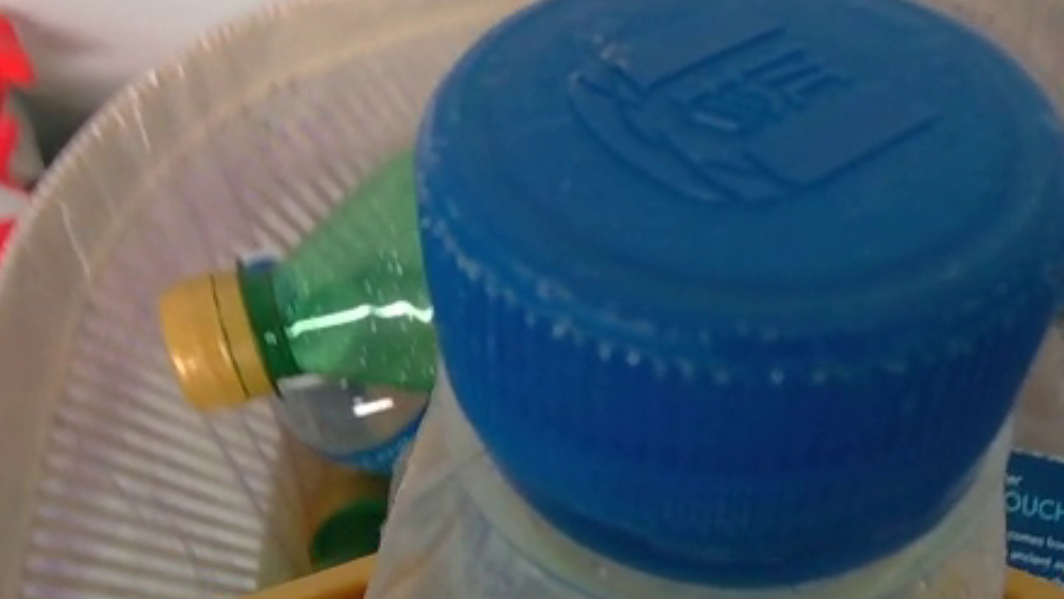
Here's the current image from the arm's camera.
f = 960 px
how far between the bottle at (759, 236) and the yellow cap at (209, 343)

17.5 cm

Check the length of the yellow cap at (209, 343).

2.8 cm

